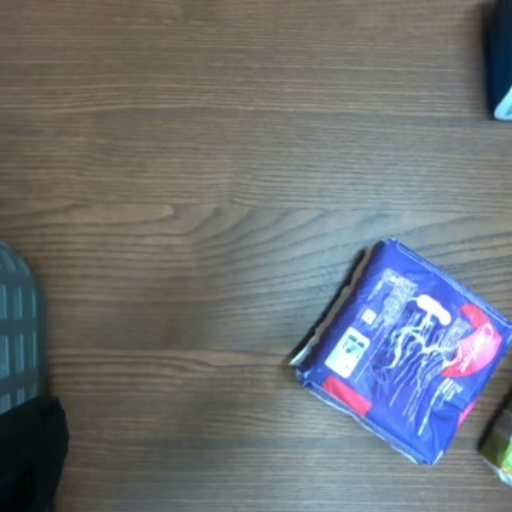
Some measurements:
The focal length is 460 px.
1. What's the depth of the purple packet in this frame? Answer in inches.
13.3 in.
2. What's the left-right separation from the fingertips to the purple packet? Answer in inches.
Right 2.8 in.
